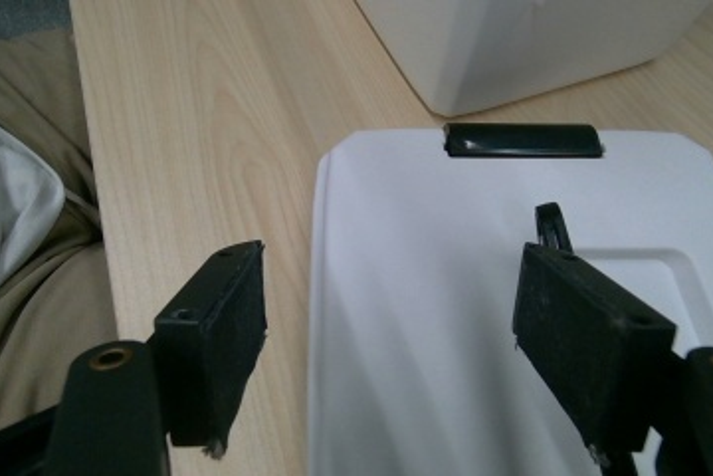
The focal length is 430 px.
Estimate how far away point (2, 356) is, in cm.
24.4
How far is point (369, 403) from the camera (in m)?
0.14
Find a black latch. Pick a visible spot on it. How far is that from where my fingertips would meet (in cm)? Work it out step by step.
Where the fingertips would meet: at (382, 262), depth: about 11.2 cm
Black latch: at (521, 141), depth: about 18.1 cm
Forward = object depth - fingertip depth = 18.1 - 11.2 = 6.9 cm
Right of the fingertips: about 6.5 cm
Down from the fingertips: about -4.7 cm
Straight-line distance = sqrt(forward^2 + right^2 + down^2) = sqrt(6.9^2 + 6.5^2 + (-4.7)^2) = 10.6 cm
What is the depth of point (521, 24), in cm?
17.3
